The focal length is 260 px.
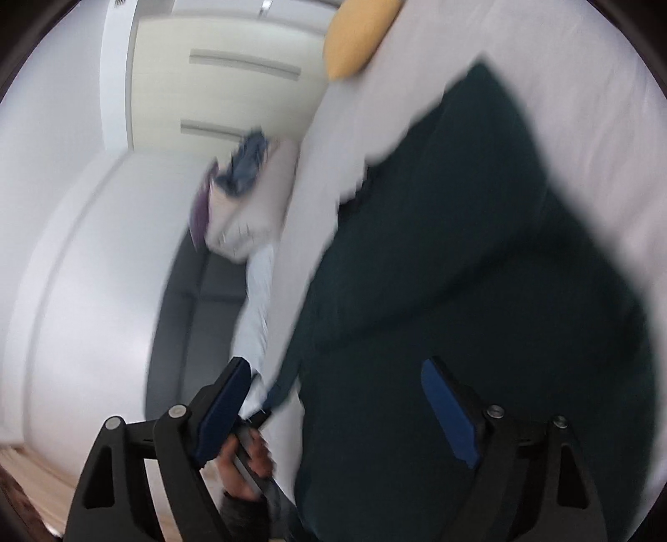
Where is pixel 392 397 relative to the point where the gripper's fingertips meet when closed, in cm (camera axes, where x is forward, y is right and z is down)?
(5.8, 4.7, 5.4)

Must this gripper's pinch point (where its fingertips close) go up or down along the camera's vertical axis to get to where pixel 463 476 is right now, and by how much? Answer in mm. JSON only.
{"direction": "down", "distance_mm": 71}

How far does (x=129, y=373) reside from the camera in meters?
1.220

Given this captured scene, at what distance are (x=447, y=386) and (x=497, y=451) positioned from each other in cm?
3.6

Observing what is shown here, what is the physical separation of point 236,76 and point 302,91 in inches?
21.66

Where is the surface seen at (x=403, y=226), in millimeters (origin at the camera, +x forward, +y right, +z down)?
(226, 65, -54)

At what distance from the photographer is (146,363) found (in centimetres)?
128.3

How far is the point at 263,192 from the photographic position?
3.810 feet

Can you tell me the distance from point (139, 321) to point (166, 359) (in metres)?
0.393

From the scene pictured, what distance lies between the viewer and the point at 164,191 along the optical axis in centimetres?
178.0

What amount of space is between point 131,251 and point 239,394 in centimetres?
209.1

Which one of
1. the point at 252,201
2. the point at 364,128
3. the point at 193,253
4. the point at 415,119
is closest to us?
the point at 415,119

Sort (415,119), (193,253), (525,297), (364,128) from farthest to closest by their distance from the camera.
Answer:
(193,253) > (364,128) > (415,119) > (525,297)

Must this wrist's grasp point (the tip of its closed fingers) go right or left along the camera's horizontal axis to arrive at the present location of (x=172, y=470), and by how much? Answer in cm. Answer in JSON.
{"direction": "left", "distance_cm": 4.2}

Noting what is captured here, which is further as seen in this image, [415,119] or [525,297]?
[415,119]

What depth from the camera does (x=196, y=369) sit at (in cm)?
128.3

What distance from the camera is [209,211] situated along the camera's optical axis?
1.205m

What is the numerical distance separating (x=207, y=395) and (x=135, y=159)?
288.0cm

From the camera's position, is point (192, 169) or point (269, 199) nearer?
point (269, 199)

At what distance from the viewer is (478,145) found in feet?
0.465

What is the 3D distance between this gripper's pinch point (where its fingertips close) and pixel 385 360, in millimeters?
96

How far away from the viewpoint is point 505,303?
114 mm

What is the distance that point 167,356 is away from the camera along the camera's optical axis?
4.136ft

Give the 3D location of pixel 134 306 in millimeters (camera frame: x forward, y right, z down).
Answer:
(1393, -1381, 149)

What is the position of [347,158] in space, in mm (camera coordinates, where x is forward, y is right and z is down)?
(448, 27, -241)

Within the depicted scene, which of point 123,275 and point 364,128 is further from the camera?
point 123,275

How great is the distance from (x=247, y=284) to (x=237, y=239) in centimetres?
26.5
